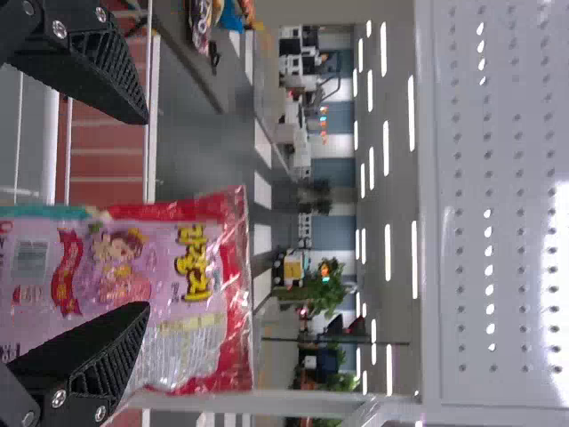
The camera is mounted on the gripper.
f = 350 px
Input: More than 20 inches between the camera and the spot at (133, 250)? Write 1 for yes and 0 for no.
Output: 0
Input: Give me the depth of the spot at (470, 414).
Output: 11 inches
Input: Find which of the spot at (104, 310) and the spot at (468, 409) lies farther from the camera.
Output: the spot at (468, 409)
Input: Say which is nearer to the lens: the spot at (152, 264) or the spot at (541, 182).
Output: the spot at (152, 264)
